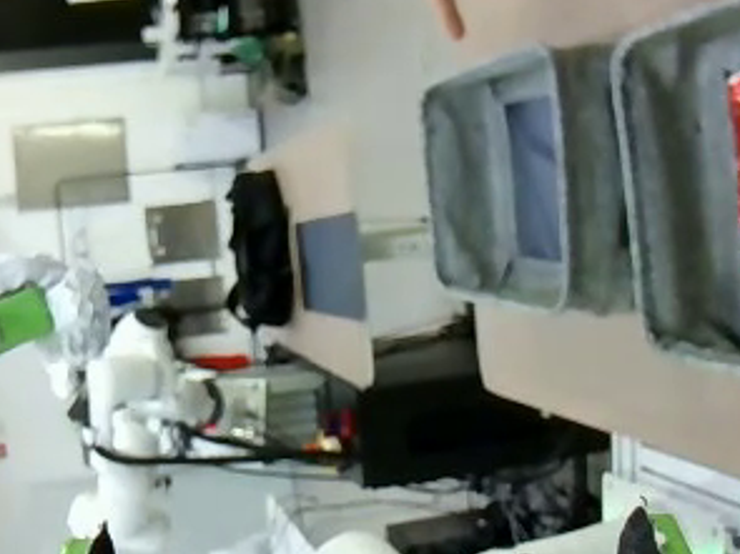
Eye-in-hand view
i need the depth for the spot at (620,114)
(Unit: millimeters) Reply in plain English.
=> From where the picture was taken, the spot at (620,114) is about 618 millimeters away.
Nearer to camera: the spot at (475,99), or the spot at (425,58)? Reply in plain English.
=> Between the spot at (425,58) and the spot at (475,99), the nearer to the camera turns out to be the spot at (475,99).
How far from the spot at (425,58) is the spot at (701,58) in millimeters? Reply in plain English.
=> The distance separating the spot at (701,58) and the spot at (425,58) is roughly 2934 millimeters.
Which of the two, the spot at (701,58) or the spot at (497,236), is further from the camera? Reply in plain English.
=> Between the spot at (701,58) and the spot at (497,236), the greater distance from the camera belongs to the spot at (497,236).
